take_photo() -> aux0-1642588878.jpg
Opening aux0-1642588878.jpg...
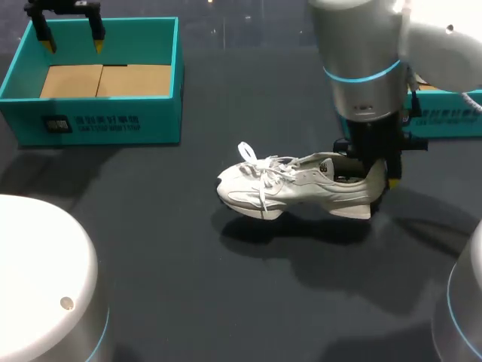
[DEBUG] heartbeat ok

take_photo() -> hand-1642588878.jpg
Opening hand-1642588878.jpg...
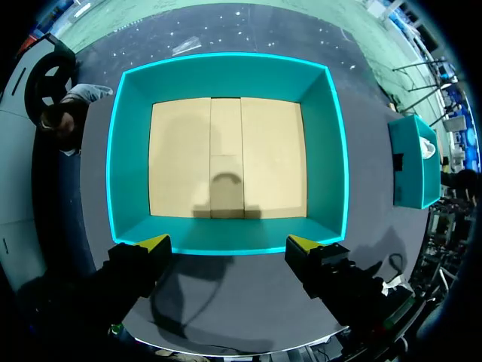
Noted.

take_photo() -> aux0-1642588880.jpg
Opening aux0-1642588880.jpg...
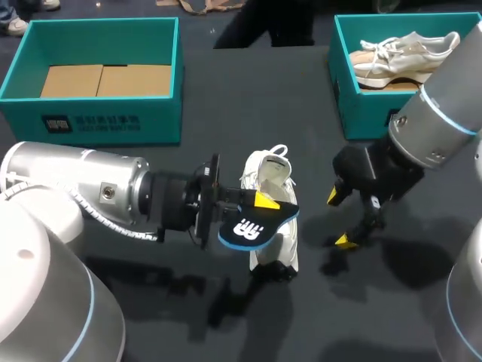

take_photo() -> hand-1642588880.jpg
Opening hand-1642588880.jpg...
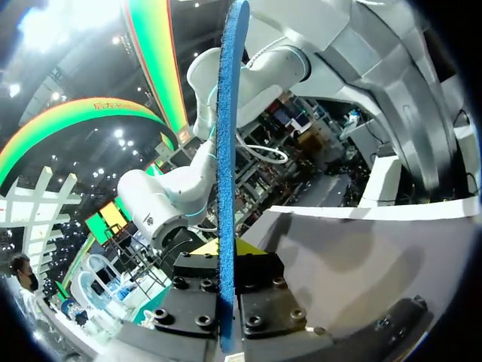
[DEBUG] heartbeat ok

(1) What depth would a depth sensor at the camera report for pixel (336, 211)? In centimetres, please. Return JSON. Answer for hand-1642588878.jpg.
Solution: {"answer_cm": 21.7}
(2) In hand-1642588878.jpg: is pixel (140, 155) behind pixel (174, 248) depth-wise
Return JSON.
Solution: {"answer": true}
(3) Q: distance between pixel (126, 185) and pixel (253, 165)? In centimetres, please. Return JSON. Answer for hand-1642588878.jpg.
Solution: {"answer_cm": 25.2}
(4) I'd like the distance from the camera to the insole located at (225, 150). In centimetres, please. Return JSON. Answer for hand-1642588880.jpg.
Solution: {"answer_cm": 6.8}
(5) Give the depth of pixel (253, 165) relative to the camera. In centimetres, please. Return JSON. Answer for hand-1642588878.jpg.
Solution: {"answer_cm": 32.7}
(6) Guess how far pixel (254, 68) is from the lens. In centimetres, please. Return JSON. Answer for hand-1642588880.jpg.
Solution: {"answer_cm": 28.4}
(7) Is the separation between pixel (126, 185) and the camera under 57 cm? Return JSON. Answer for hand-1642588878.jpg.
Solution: {"answer": true}
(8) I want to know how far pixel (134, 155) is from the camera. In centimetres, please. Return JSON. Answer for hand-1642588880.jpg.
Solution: {"answer_cm": 545.2}
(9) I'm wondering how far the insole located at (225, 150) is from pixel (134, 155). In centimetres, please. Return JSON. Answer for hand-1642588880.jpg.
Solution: {"answer_cm": 682.9}
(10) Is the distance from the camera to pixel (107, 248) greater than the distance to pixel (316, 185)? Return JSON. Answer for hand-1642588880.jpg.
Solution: {"answer": true}
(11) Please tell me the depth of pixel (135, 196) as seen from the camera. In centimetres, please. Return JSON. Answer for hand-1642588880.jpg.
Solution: {"answer_cm": 27.0}
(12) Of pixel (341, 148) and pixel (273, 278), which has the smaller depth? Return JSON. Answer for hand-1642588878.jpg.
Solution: {"answer": "pixel (341, 148)"}
